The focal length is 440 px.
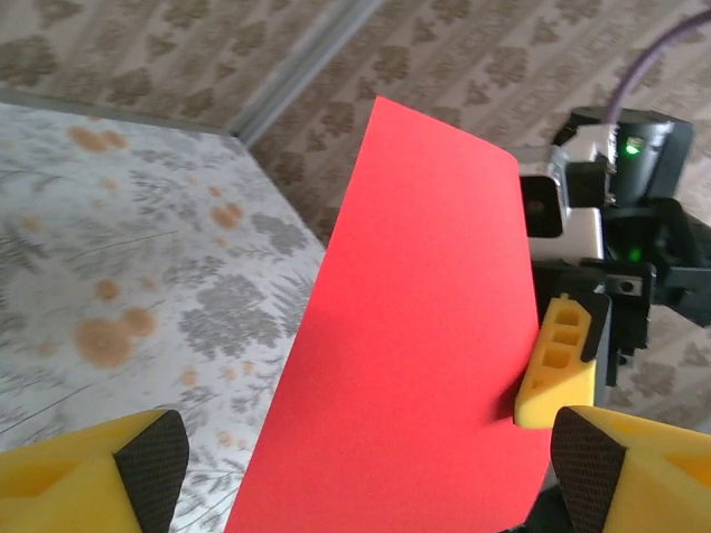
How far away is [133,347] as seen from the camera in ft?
1.212

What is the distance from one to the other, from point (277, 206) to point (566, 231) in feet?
1.940

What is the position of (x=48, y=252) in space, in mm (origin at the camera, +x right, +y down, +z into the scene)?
(-258, -12, 366)

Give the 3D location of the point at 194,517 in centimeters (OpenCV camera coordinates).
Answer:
(-11.8, 18.4, 31.7)

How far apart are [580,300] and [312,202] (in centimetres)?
70.0

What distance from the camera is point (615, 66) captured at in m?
0.655

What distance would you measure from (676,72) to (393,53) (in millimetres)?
436

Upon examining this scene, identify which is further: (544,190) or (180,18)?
(180,18)

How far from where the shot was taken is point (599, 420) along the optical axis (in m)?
0.079

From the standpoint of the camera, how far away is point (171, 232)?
503 millimetres

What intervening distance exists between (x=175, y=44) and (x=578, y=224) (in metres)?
0.574

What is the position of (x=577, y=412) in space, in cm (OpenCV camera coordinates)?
(4.3, 2.8, 8.3)

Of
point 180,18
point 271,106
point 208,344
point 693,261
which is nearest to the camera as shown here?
point 693,261

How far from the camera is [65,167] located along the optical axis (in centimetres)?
44.2

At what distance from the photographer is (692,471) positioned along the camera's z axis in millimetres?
68

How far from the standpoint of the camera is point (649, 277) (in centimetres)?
21.3

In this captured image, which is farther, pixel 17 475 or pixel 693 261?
pixel 693 261

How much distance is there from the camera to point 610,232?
29.4cm

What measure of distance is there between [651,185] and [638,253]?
0.149ft

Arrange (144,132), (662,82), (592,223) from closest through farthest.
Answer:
(592,223) < (144,132) < (662,82)

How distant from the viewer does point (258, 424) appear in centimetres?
41.8

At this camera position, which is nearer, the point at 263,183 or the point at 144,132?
the point at 144,132

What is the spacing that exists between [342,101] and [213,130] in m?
0.239
